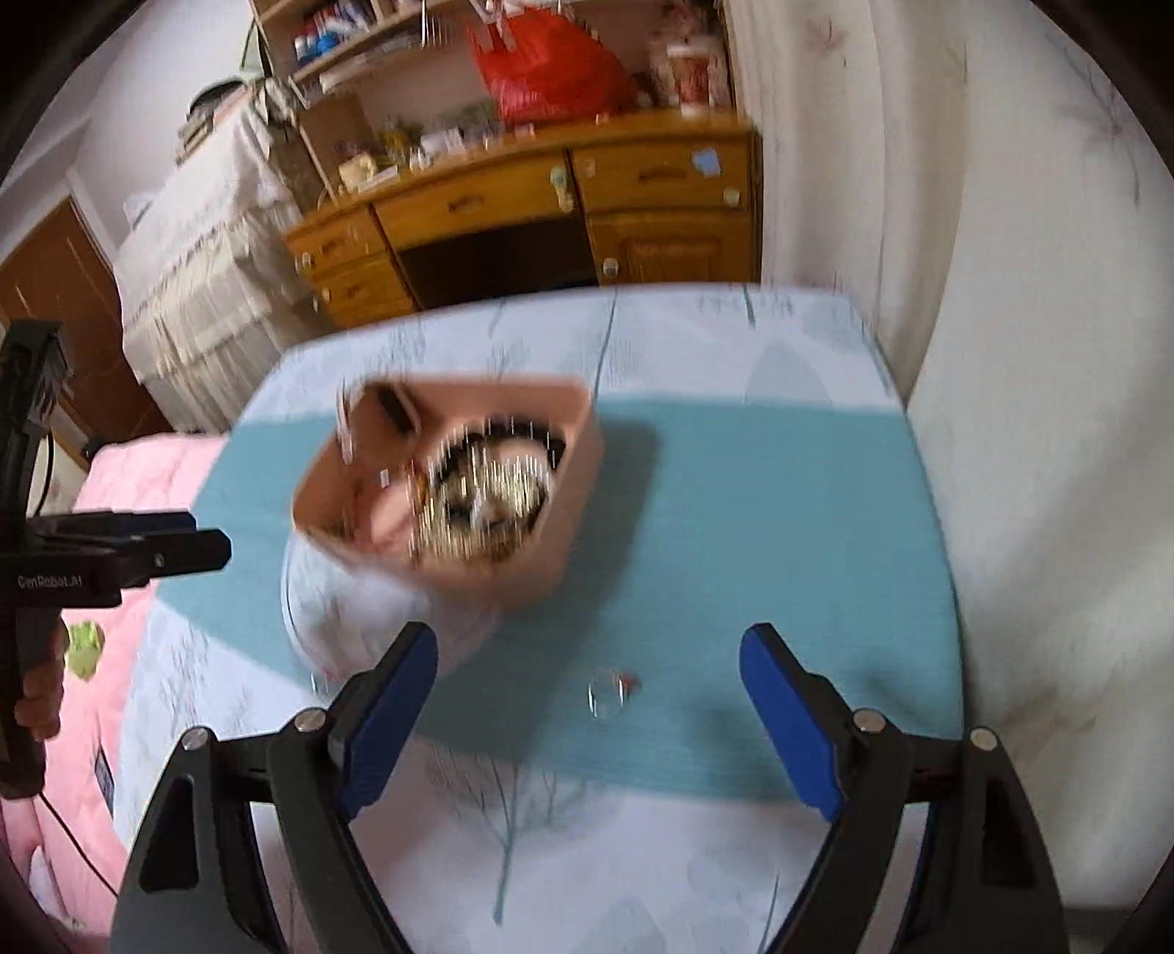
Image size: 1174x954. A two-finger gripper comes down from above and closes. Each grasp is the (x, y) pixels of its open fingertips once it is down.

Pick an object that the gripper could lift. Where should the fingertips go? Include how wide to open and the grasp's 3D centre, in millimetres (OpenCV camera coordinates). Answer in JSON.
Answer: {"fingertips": [[356, 587], [377, 547]], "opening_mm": 28, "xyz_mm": [-130, 36, 240]}

